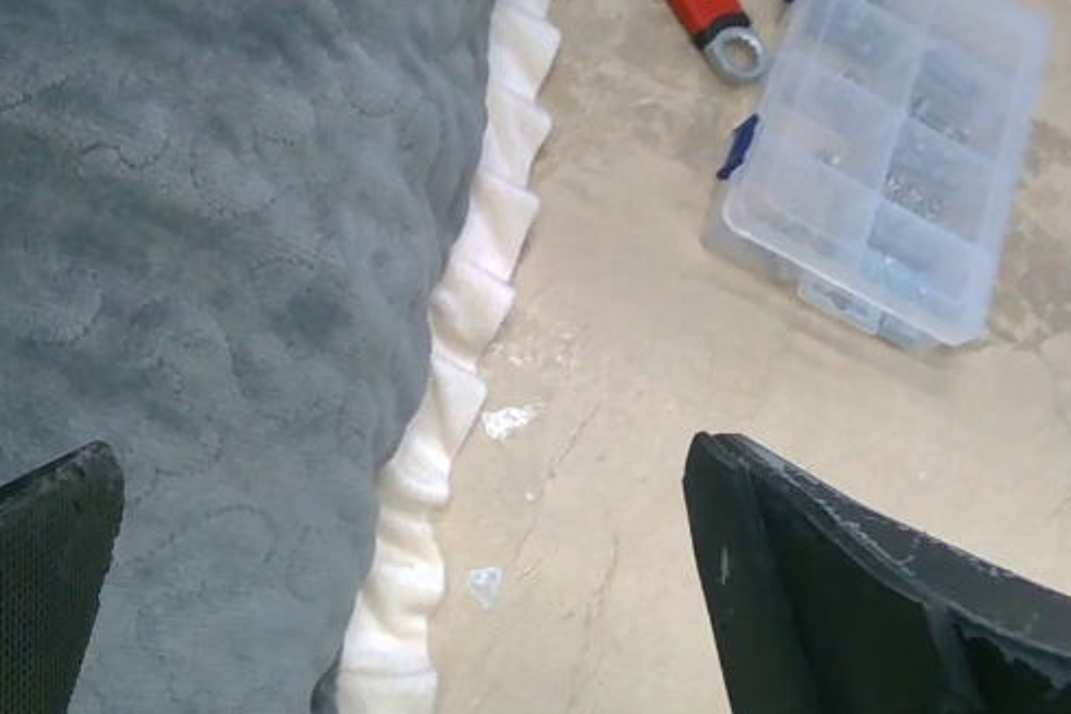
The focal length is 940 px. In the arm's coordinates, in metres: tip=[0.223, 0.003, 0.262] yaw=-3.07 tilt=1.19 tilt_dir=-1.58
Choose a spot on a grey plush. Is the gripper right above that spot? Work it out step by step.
Grey plush: pixel (5, 33)
Spot straight below the gripper: (332, 534)
Gap right in the picture: about -0.095 m
Gap up in the picture: about 0.114 m
Picture right, in the arm's axes = (cos(yaw), sin(yaw)) = (cos(-3.07), sin(-3.07)) = (-0.997, -0.072)
Picture up, in the arm's axes = (-sin(yaw), cos(yaw)) = (0.072, -0.997)
Move = gap right * picture right + gap up * picture up = -0.095 * (-0.997, -0.072) + 0.114 * (0.072, -0.997) = (0.103, -0.107) m
Goal = tip + move = (0.223, 0.003) + (0.103, -0.107) = (0.326, -0.104) m
Length of the move = sqrt(0.103^2 + (-0.107)^2) = 0.149 m
Lined up (within 0.02 m)? 0.149 >= 0.02, so no
